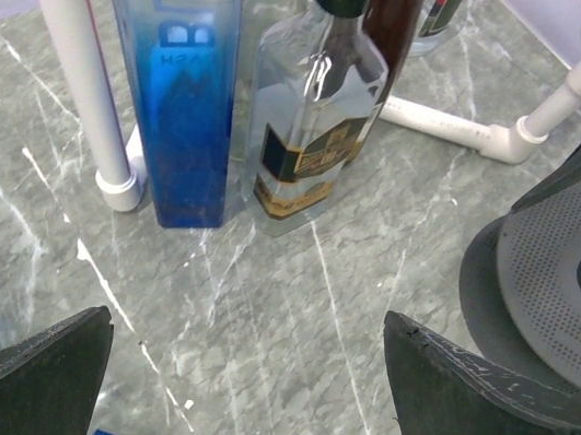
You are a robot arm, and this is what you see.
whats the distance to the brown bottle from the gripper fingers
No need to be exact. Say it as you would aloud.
two hundred sixty-six millimetres

